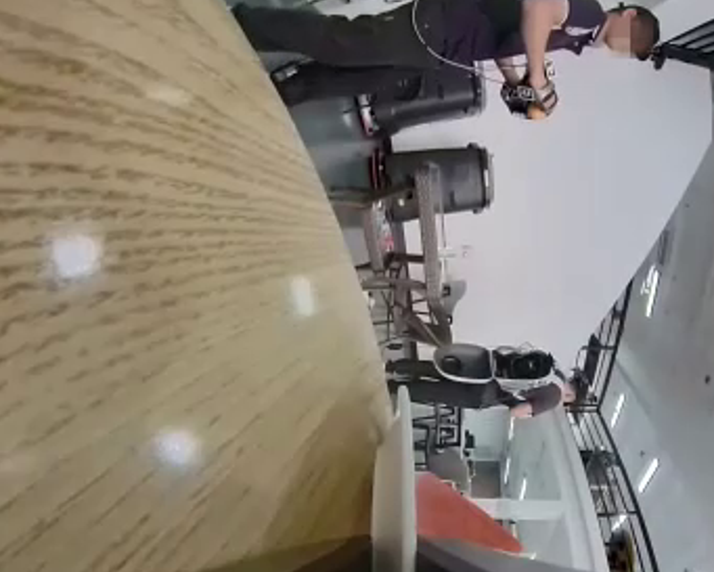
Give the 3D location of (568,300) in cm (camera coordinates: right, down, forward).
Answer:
(228.3, 4.6, 306.6)

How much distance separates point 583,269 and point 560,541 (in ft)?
11.30

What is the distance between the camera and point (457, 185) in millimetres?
2520

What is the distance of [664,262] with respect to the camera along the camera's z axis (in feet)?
16.15

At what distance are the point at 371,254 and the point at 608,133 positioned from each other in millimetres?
2793

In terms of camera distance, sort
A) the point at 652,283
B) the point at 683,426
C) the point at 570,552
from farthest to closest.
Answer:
1. the point at 652,283
2. the point at 683,426
3. the point at 570,552

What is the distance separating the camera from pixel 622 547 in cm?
234.8

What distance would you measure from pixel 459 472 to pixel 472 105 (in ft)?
10.01

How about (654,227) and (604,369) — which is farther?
(604,369)

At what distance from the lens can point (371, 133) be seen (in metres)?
2.65

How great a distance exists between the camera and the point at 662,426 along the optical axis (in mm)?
3945

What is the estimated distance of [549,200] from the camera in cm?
282.3

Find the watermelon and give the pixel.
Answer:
[463, 518]

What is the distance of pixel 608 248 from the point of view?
2.79 meters

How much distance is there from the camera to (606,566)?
1.93m

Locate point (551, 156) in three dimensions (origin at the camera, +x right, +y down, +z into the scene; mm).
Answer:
(1754, -1316, 2718)

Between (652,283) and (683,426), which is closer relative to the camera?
(683,426)

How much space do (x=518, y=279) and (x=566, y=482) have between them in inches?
122.00
